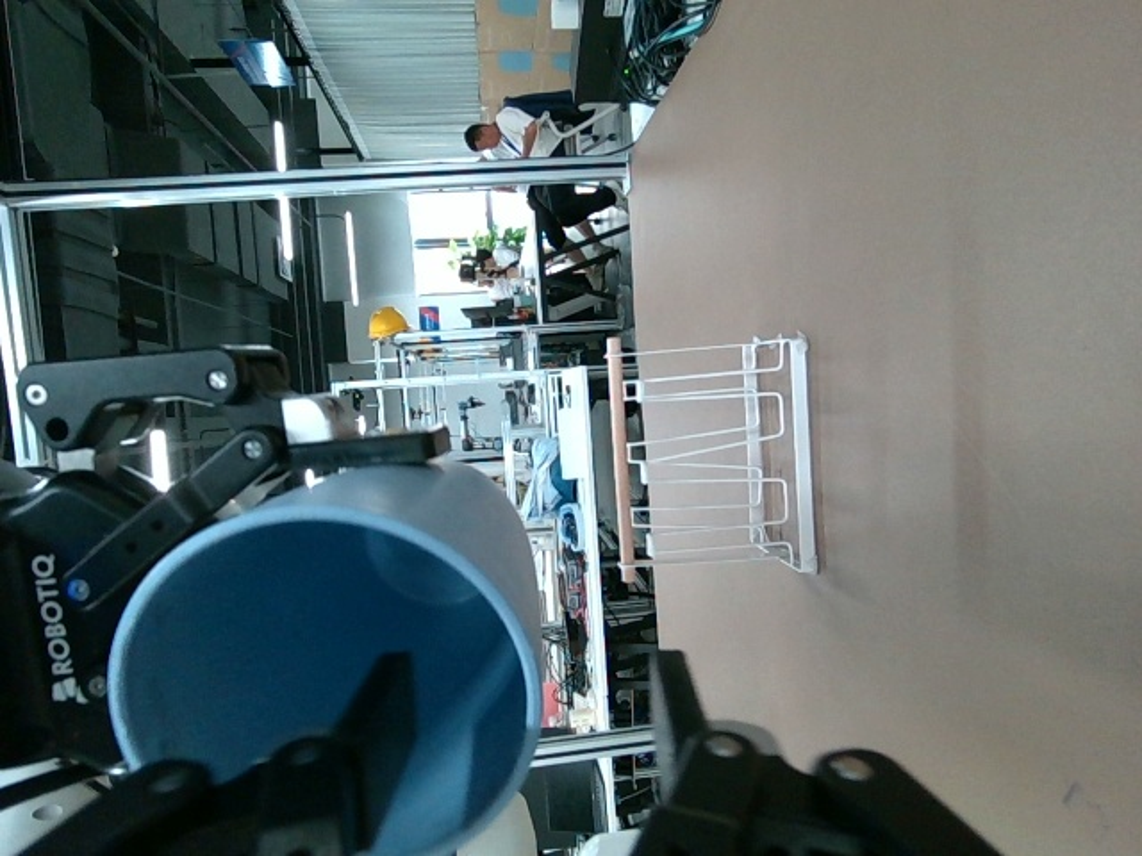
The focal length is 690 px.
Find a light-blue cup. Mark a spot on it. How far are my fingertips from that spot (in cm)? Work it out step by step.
Where the fingertips would meet: pixel (530, 682), depth: about 16.4 cm
Light-blue cup: pixel (252, 633), depth: about 18.1 cm
Forward = object depth - fingertip depth = 18.1 - 16.4 = 1.7 cm
Right of the fingertips: about -7.4 cm
Down from the fingertips: about -0.6 cm
Straight-line distance = sqrt(forward^2 + right^2 + down^2) = sqrt(1.7^2 + (-7.4)^2 + (-0.6)^2) = 7.6 cm
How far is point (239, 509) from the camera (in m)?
0.211
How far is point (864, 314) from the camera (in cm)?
55.3
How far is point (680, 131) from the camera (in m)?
1.015
